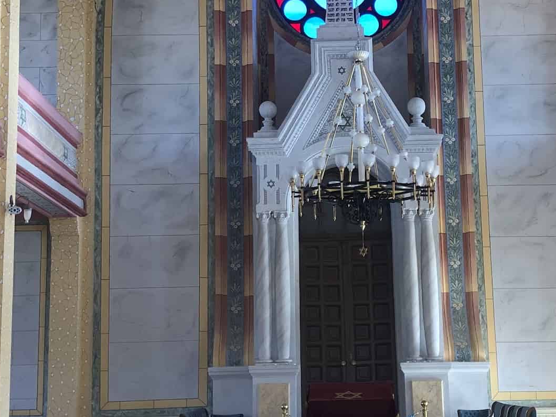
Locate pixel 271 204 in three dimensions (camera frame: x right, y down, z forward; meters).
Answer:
(-0.08, -0.06, 15.21)

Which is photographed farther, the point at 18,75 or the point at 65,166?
the point at 65,166

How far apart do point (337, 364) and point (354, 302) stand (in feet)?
3.41

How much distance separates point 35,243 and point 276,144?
167 inches

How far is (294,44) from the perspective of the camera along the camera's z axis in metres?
17.3

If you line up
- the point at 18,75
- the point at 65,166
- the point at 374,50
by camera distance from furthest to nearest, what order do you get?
the point at 374,50, the point at 65,166, the point at 18,75

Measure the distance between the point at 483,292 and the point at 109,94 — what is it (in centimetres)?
657

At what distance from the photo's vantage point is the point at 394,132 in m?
15.3

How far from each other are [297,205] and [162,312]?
2.62 meters

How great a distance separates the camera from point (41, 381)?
1593 cm

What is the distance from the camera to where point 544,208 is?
15777 mm

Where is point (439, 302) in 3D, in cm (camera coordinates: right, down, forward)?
(238, 138, 1511)

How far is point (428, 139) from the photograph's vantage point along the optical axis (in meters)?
15.4

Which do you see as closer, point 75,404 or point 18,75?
point 18,75

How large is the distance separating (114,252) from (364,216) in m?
5.84

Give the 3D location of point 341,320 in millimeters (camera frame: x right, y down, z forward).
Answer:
(1048, 1826, 16866)

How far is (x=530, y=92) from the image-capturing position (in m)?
16.1

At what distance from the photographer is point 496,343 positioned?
15.5 m

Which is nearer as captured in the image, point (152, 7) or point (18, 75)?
point (18, 75)

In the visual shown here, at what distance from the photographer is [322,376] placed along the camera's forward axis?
1664 cm

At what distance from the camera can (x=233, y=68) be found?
16405mm

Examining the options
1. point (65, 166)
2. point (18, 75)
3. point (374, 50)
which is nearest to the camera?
point (18, 75)

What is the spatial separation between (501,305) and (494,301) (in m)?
0.12
